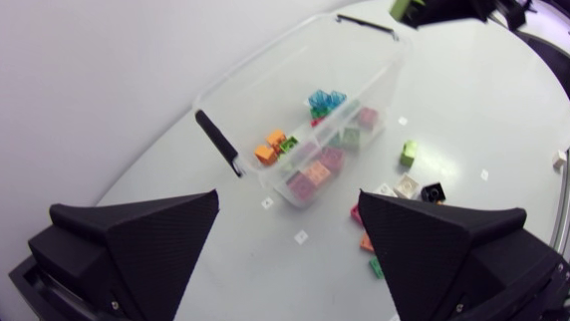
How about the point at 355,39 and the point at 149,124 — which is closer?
the point at 355,39

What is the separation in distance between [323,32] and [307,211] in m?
0.314

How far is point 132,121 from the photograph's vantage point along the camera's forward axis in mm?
492

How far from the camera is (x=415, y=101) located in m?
0.402

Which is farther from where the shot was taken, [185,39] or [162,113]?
[162,113]

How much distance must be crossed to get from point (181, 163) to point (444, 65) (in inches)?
27.14

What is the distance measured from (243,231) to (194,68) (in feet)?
1.435

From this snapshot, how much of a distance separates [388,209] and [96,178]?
2.344 feet

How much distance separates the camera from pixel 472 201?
0.273m

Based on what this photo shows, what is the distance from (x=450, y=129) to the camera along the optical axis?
34.7cm

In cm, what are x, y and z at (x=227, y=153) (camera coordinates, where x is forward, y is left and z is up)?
(22.1, 5.7, 0.7)

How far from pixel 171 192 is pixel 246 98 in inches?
10.95

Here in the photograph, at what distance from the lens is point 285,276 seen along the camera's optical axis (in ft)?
1.022

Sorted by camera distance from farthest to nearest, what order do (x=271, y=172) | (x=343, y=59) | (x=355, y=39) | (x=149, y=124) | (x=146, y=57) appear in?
(x=149, y=124)
(x=146, y=57)
(x=343, y=59)
(x=355, y=39)
(x=271, y=172)

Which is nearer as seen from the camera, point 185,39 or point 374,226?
point 374,226

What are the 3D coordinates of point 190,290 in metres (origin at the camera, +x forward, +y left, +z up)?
(0.329, 0.165, -0.234)

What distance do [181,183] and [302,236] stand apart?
0.936 feet

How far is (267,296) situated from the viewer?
300mm

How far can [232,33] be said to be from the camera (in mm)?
543

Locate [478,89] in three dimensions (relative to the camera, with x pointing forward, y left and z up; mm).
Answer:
(364, -455, 153)

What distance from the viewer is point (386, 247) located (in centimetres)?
8.0

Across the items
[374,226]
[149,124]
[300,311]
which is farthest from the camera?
[149,124]

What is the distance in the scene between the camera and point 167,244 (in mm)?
64
